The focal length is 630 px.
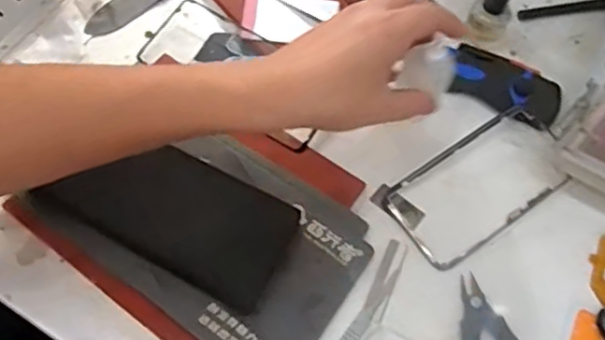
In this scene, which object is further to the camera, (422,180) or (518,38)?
(518,38)

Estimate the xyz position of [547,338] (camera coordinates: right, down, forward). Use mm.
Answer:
(158, 108, 426)

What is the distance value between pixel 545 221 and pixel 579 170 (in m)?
0.043

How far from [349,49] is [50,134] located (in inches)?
6.98

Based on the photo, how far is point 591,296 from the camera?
1.450 ft

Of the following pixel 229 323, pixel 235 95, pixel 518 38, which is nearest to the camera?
pixel 235 95

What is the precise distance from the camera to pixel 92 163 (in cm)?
36.8

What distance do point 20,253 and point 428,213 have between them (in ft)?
0.943

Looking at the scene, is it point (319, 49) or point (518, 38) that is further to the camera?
point (518, 38)

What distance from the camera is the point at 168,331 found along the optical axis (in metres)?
0.409

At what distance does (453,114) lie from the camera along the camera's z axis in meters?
0.493

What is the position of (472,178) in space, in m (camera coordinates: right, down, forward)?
(0.126, 0.006, 0.475)

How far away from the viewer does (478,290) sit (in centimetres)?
43.3

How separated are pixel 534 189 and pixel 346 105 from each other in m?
0.182

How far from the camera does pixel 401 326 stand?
41.9cm

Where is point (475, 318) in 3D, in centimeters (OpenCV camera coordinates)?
(11.2, 9.6, 42.5)

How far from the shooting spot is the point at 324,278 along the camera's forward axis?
16.73 inches

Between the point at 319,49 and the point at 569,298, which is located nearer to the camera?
the point at 319,49

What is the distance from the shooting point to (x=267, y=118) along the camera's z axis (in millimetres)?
367

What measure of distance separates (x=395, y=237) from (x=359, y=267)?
1.37 inches

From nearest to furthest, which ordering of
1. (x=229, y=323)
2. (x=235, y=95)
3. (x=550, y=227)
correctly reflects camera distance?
(x=235, y=95) < (x=229, y=323) < (x=550, y=227)

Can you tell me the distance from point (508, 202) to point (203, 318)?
23.1 cm

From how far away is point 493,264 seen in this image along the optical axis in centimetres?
44.4
